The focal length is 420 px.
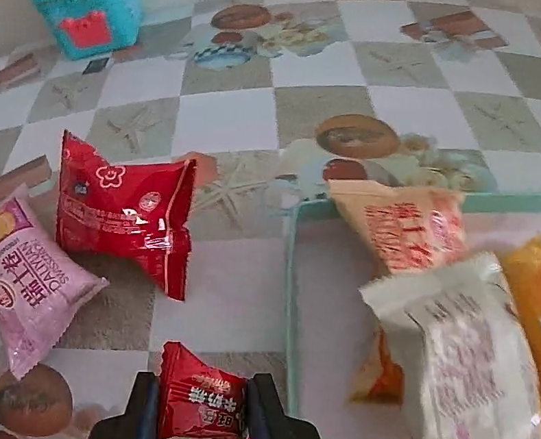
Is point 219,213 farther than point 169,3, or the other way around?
point 169,3

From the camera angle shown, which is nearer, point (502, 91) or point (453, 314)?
point (453, 314)

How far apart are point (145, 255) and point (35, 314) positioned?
61 millimetres

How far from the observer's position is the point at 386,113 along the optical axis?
0.899 feet

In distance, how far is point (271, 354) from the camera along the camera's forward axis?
0.19 meters

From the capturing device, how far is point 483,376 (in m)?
0.13

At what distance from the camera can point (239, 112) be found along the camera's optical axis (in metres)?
0.28

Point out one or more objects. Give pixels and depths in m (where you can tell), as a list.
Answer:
- table [328,65]: 0.307 m
- small red candy packet [201,400]: 0.108 m
- teal box [92,3]: 0.294 m
- teal-edged tray [291,284]

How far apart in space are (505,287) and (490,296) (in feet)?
0.04

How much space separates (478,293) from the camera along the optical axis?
0.477ft

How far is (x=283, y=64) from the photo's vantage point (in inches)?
12.16

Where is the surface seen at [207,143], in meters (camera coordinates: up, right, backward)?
(0.049, -0.039, -0.265)

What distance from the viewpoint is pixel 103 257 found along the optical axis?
0.22 meters

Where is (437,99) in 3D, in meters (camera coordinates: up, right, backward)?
(0.089, 0.123, -0.282)

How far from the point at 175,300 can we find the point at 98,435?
0.13 metres

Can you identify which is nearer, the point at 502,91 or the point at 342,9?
the point at 502,91

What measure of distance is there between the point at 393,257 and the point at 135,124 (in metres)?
0.20

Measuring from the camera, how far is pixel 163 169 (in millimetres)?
182
